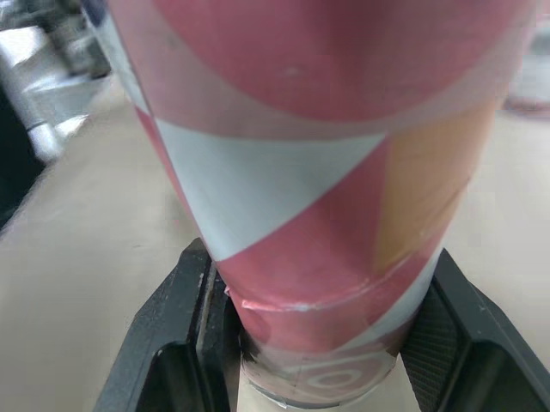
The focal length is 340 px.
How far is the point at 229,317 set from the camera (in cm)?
6.2

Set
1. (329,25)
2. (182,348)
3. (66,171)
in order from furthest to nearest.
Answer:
(66,171) > (182,348) > (329,25)

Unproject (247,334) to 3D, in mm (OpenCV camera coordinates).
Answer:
(-5, 24, 64)

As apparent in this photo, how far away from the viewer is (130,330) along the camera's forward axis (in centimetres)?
5.7

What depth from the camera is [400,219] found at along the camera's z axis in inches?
1.88

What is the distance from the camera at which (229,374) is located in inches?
2.37

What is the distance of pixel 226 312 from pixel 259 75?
0.139 feet

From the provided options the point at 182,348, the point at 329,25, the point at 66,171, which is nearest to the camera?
the point at 329,25

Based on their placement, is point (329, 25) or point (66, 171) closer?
point (329, 25)

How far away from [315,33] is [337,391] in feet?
0.216

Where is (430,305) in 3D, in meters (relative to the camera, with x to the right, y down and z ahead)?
(0.029, 0.018, 0.061)

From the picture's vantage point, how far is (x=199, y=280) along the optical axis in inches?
2.49

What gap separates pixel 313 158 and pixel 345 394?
5.5 centimetres

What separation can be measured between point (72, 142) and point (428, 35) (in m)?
0.267

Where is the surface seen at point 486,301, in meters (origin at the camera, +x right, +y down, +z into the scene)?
(0.038, 0.017, 0.060)

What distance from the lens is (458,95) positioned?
40mm

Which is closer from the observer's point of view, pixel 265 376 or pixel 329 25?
pixel 329 25

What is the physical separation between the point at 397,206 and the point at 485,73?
0.77 inches

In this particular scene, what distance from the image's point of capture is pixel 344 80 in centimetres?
3.6

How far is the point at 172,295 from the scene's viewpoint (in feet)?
0.201

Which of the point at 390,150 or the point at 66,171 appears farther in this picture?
the point at 66,171

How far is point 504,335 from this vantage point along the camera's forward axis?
56 millimetres

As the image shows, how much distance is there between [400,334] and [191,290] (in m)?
0.041
